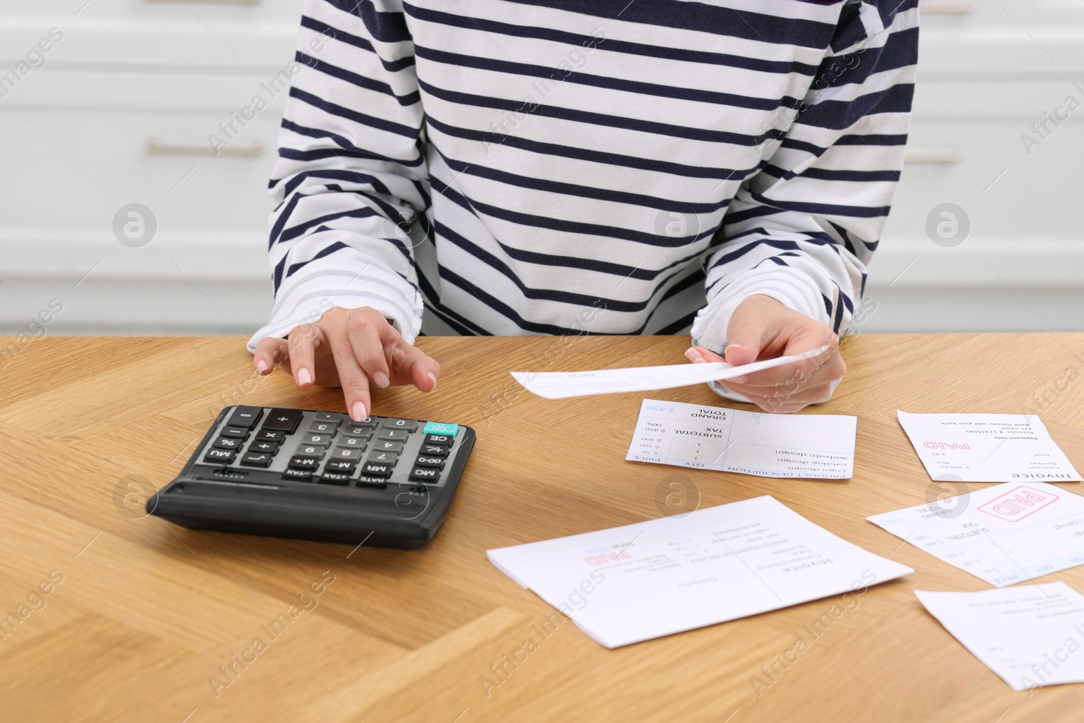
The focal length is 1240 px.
distance camera the small paper slip at pixel 692,571
Somewhere near 644 mm.

Please tell me the depth of the black calculator at pixel 319,477 as seen from the camera.
Looks like 685 mm.

Need depth of the folded receipt at pixel 644,377 from the camera.
Roughly 717 mm.

Order point 530,451 and point 318,63 by distance to the camera: which is closest?
The nearer one is point 530,451.

Depth of point 364,217 from the viewer?
That's 988 mm.

What depth would a depth sensor at the camera report for point 1074,551?
Maybe 667 mm.

Any idea how far the folded receipt at pixel 644,377 is from the small paper slip at pixel 692,571?
About 125 mm.

